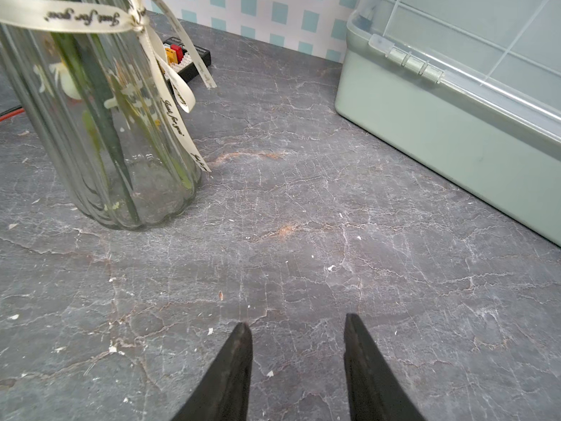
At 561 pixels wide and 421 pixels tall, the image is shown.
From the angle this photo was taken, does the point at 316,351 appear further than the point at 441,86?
No

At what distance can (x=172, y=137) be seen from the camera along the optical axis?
183 millimetres

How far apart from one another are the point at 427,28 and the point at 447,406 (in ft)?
1.048

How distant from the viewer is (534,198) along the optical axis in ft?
0.841

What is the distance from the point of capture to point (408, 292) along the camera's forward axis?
0.226 m

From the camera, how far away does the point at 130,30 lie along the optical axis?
129mm

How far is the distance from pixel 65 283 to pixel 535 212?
473mm

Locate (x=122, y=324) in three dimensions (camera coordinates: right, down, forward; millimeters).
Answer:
(-116, 78, 187)

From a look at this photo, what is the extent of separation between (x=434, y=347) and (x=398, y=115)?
0.797 feet

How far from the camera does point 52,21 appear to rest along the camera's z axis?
0.109 meters

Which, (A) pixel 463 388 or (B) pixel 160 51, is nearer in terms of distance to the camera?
(B) pixel 160 51

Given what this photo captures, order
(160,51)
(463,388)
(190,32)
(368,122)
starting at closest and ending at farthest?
(160,51) → (463,388) → (368,122) → (190,32)

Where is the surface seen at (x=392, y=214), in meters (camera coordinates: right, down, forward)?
(0.132, 0.004, 0.275)

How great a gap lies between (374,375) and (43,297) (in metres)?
0.237

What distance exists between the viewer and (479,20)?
208 mm

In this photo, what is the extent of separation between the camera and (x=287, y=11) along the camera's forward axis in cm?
45.5

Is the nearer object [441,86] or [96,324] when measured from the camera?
[96,324]

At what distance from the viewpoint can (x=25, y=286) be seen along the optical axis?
19.3cm

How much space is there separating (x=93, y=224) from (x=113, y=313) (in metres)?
0.082

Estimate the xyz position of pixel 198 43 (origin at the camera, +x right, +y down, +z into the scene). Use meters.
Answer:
(-0.142, -0.274, 0.424)

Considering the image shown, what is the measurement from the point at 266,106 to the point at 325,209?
181 mm

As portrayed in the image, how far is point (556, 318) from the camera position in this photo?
0.752ft

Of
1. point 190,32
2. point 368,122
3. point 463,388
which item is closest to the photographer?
point 463,388
